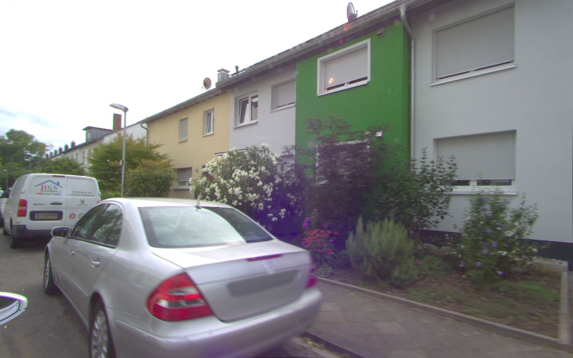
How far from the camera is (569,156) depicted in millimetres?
5632

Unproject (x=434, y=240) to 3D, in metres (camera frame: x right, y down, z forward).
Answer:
(3.61, 1.32, 7.17)

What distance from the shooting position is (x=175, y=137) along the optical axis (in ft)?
55.7

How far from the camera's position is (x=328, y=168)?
6.35 m

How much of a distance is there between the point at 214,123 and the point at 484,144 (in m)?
11.5

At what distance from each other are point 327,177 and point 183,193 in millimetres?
11571

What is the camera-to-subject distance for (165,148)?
17.9m

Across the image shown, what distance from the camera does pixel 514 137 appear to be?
6375 millimetres

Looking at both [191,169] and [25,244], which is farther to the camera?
[191,169]

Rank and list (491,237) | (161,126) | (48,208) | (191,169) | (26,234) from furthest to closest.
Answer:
(161,126), (191,169), (48,208), (26,234), (491,237)

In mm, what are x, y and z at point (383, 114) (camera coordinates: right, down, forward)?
(2535, -1780, 7712)

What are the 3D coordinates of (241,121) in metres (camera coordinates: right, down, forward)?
(-2.05, -2.73, 13.29)

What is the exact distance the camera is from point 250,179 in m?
6.97

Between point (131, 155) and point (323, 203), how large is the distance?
11784 mm

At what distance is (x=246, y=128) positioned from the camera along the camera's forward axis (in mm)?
12421

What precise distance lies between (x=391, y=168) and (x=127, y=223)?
21.1 feet

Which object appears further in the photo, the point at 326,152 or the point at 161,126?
the point at 161,126

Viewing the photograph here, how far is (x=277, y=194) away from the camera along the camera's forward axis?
814 cm

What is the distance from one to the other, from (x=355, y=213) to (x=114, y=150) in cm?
1201

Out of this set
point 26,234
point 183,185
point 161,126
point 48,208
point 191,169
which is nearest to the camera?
point 26,234

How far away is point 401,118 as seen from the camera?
7.34 metres

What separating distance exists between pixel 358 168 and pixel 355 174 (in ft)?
1.32

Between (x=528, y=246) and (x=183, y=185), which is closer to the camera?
(x=528, y=246)
